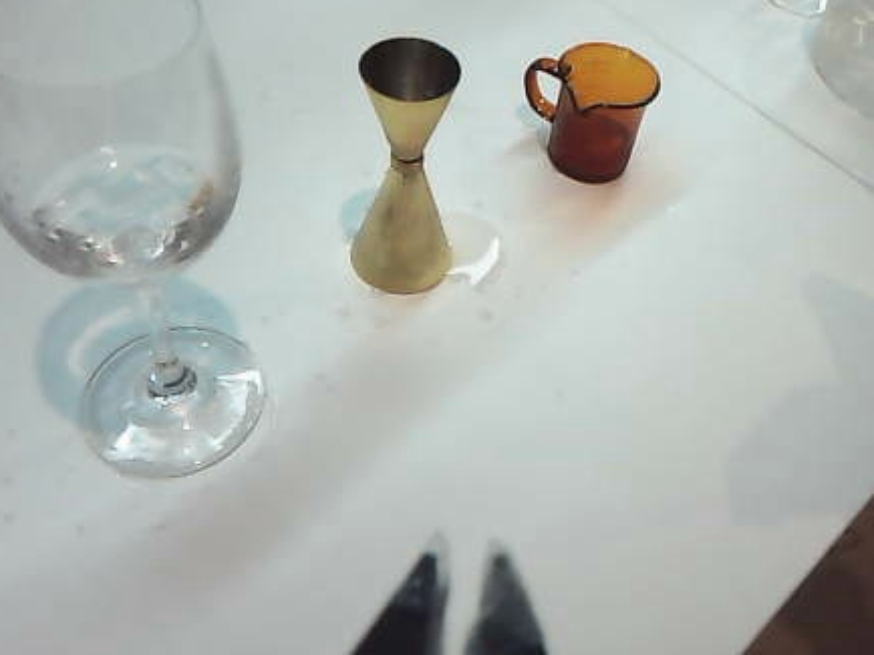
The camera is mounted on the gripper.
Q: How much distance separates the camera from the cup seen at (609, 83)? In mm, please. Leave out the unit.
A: 516
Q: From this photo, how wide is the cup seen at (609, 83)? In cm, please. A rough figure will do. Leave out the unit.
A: 6
